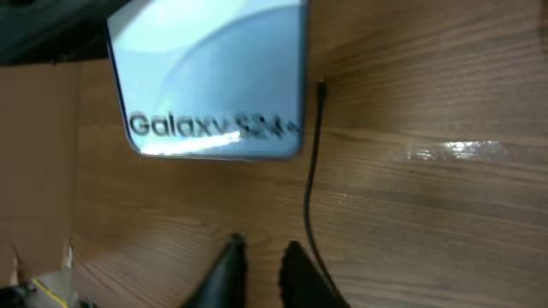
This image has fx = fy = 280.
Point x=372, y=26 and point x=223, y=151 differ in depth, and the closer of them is point x=223, y=151.
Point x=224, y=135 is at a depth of 11.8 cm.
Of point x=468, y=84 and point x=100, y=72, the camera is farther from point x=100, y=72.
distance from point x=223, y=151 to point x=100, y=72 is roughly 70.2 cm
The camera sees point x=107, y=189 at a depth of 64.3 cm.
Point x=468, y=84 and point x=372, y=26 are 12.9 cm apart.
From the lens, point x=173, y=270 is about 51.9 cm away.
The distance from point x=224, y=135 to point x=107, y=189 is 64.5 cm.
